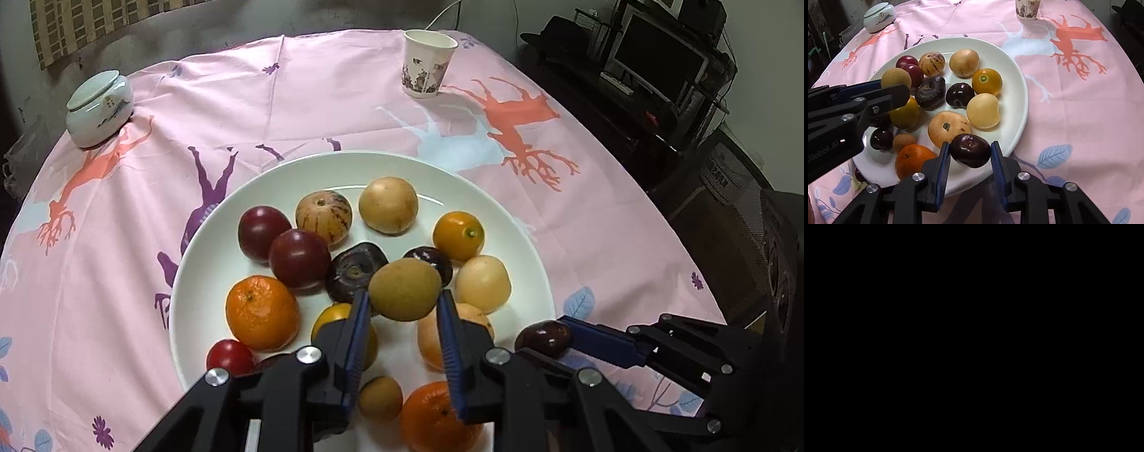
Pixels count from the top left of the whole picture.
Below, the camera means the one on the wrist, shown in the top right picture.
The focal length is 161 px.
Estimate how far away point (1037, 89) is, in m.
0.21
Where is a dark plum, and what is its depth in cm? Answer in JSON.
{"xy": [970, 150], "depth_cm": 10.7}
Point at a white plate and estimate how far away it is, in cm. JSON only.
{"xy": [1015, 66], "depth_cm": 19.9}
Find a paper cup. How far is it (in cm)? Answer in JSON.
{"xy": [1027, 2], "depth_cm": 29.2}
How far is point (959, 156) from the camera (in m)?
0.11
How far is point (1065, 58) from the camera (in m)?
0.23
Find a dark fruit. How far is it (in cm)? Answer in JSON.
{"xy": [859, 175], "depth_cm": 15.6}
